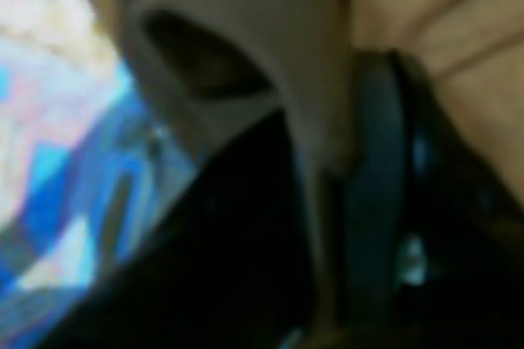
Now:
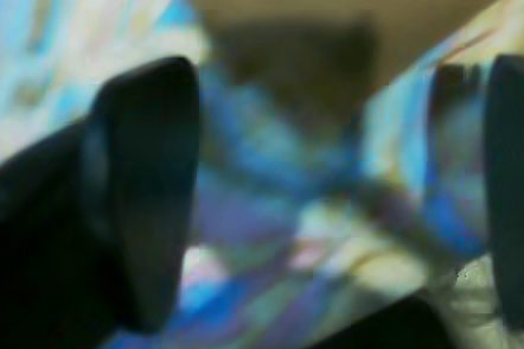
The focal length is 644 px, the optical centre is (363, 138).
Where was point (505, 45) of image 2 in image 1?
out of view
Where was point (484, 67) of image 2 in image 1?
out of view
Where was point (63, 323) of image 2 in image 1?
on the gripper
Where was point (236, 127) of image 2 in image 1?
out of view
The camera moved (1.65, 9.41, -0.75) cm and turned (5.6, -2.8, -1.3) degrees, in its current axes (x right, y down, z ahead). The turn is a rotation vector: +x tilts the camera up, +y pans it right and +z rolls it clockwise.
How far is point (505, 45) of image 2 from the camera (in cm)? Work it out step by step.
Same point in image 1: out of view, so can't triangulate
Estimated depth ≈ 15.9 cm
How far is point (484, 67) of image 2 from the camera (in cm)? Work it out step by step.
Same point in image 1: out of view, so can't triangulate
Estimated depth ≈ 16.0 cm
